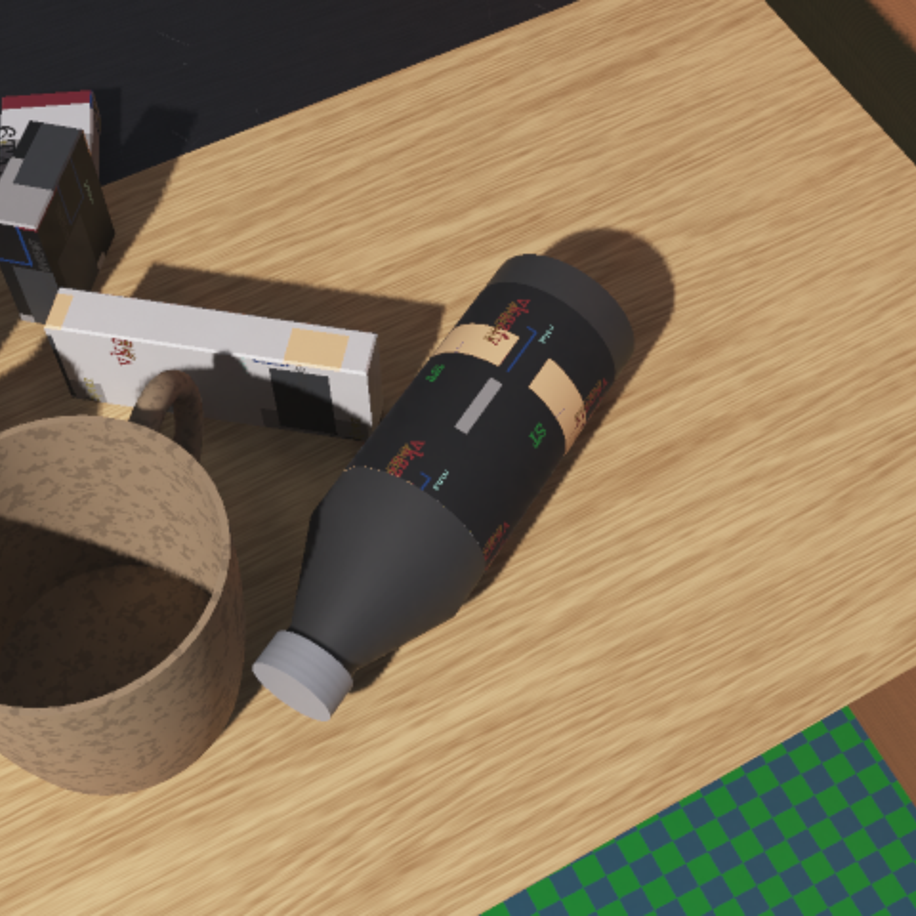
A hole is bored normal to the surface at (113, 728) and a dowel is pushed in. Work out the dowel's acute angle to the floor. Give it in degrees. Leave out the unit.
1
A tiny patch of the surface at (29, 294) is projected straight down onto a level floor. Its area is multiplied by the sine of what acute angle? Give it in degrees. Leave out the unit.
0
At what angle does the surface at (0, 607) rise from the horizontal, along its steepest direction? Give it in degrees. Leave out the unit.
81
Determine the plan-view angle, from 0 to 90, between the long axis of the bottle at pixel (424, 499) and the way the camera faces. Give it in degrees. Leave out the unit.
33
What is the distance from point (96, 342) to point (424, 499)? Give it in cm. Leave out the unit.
14
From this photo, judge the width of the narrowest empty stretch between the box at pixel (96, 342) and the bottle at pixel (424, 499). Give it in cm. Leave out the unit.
1
